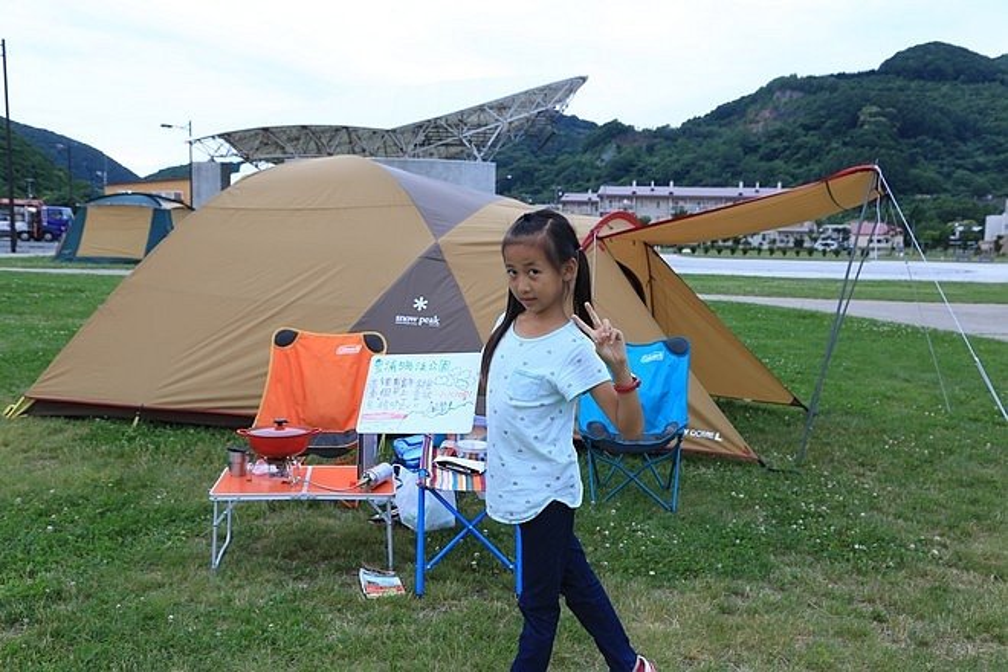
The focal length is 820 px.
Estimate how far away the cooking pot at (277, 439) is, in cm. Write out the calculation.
Opposite edges: (250, 448), (317, 430)
True span ≈ 32.1 cm
Apparent span = √((317 − 250)² + (448 − 430)²) = 69 px
Depth = focal length × true span ÷ apparent span = 820 × 32.1 ÷ 69 = 381.5 cm
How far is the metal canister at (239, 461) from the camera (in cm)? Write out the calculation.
Opposite edges: (237, 446), (237, 477)
True span ≈ 14.0 cm
Apparent span = 477 − 446 = 31 px
Depth = focal length × true span ÷ apparent span = 820 × 14.0 ÷ 31 = 370.3 cm
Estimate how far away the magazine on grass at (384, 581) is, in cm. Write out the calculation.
Opposite edges: (359, 584), (403, 584)
True span ≈ 18.5 cm
Apparent span = 403 − 359 = 44 px
Depth = focal length × true span ÷ apparent span = 820 × 18.5 ÷ 44 = 344.8 cm
